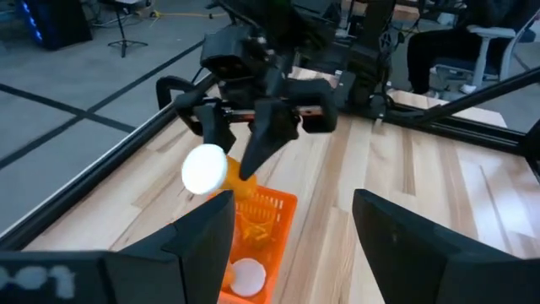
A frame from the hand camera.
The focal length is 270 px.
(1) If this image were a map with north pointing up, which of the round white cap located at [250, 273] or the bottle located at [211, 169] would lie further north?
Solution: The bottle.
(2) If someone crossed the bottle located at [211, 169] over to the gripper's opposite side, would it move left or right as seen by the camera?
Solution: Right.
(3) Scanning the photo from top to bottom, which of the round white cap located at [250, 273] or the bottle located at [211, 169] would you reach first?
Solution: The bottle.
